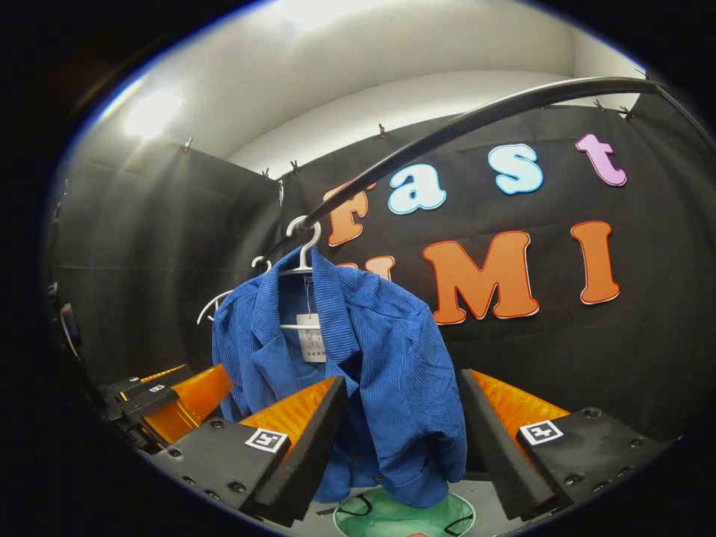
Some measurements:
Operator: Is the spot at 361,226 at a shallower depth than the clothes rail at 454,127? Reply YES or NO.
Robot: NO
Operator: does the spot at 363,227 exceed 800 mm in distance from the camera
Reply YES or NO.
Robot: YES
Operator: What's the difference between how far the spot at 546,282 is and how far the spot at 400,455 is from the camera? (in mm) Roughly is fine. Reply in plain English.
Robot: The depth gap between the spot at 400,455 and the farther spot at 546,282 is 346 mm.
